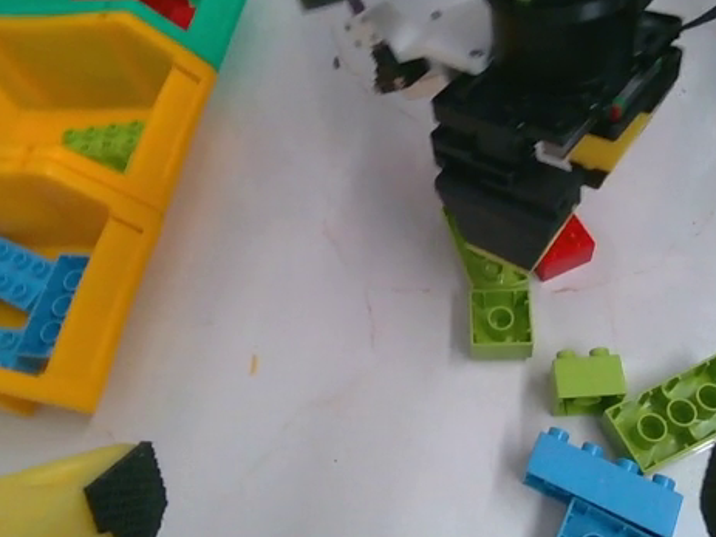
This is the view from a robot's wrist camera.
### Reading across the image the way English is read, which one comes later, the blue brick @ x=563, y=472 or the blue lego @ x=6, y=271?
Options: the blue lego | the blue brick
the blue brick

### A vertical partition drawn in the image halfway between the blue brick @ x=563, y=472 and the lime green lego @ x=701, y=404 splits the picture in two. Which part holds the blue brick @ x=563, y=472: right or left?
Options: left | right
left

### If some code reports x(the lime green lego @ x=701, y=404) < x(the blue lego @ x=6, y=271) for this photo, which way across the image, left or right, does its x-axis run?
Options: right | left
left

### Starting a slow upward pan at the bottom of the picture, which would a viewer see before the other: the lime green lego @ x=701, y=404 or the blue lego @ x=6, y=271?
Options: the blue lego | the lime green lego
the lime green lego

